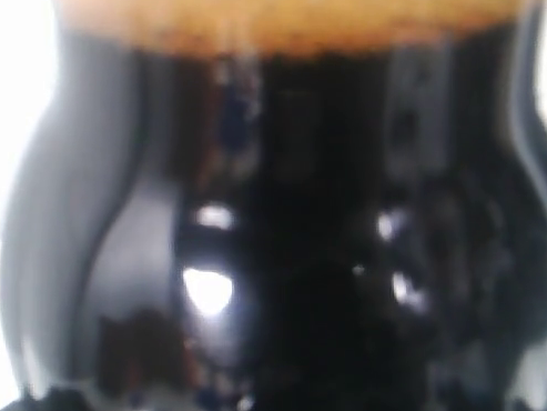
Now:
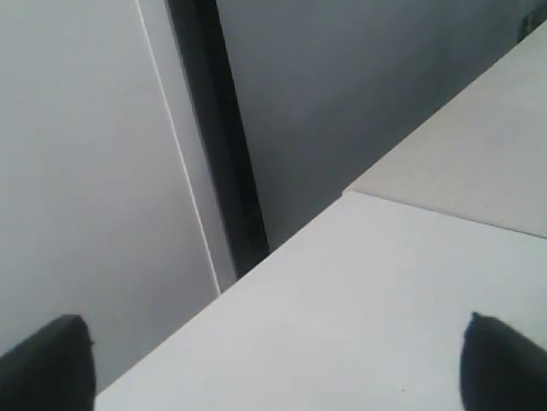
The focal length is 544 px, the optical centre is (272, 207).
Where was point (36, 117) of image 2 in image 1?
out of view
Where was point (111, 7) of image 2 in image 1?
out of view
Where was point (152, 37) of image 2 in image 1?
out of view
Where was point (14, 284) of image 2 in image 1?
out of view
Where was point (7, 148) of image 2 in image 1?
out of view
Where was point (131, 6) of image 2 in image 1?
out of view
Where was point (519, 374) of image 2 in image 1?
on the gripper
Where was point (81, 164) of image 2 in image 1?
out of view
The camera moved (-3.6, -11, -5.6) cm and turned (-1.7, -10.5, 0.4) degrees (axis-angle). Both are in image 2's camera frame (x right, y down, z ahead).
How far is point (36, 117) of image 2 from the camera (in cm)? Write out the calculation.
Same point in image 1: out of view, so can't triangulate
Estimated depth ≈ 76.6 cm
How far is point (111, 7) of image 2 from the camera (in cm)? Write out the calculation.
Same point in image 1: out of view, so can't triangulate
Estimated depth ≈ 79.7 cm
